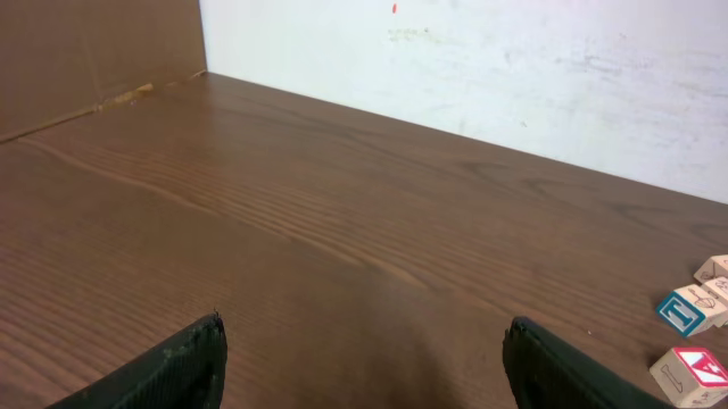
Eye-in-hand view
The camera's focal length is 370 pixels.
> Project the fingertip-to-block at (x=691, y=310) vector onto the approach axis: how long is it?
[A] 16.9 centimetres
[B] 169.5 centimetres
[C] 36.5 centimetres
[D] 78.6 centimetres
[A]
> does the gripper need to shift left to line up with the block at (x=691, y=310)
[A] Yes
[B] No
[B]
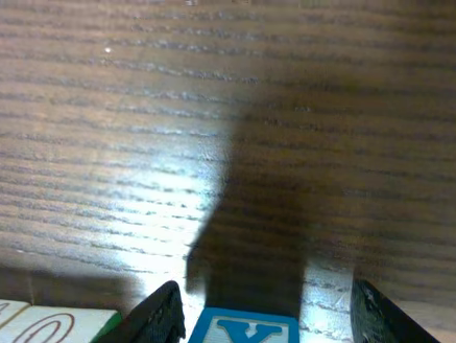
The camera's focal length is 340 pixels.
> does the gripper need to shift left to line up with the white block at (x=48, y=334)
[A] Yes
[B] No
[A]
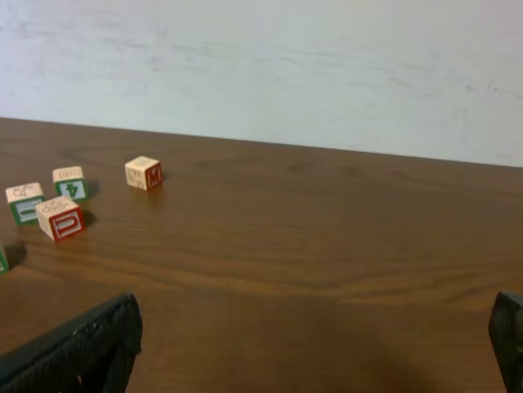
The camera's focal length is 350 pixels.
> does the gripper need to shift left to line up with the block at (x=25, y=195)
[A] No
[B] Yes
[B]
